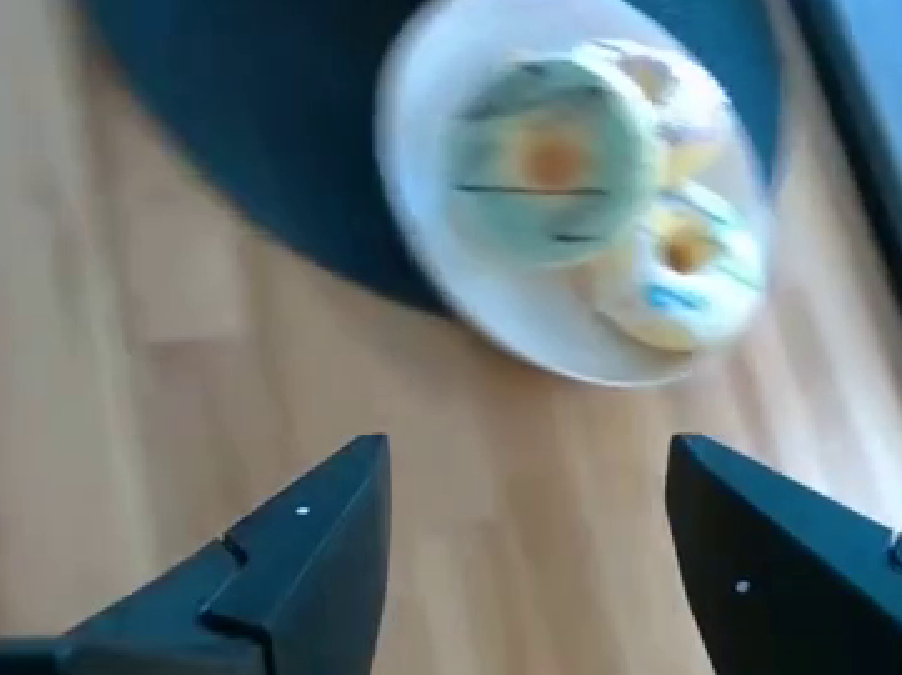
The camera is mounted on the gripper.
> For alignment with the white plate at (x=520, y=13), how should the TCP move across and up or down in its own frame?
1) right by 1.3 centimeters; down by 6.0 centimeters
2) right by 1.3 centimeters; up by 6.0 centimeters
2
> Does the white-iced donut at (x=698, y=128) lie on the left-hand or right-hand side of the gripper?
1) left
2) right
2
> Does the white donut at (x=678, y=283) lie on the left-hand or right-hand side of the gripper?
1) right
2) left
1
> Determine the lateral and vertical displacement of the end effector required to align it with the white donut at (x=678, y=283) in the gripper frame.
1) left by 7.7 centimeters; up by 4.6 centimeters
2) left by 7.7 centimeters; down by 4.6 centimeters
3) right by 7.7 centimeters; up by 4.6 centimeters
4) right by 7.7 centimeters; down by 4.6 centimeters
4
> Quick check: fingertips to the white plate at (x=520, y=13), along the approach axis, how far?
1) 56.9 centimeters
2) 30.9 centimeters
2
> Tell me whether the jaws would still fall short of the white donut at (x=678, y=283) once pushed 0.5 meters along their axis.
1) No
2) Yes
1
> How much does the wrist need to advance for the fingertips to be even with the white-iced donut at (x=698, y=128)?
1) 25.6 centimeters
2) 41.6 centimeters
1
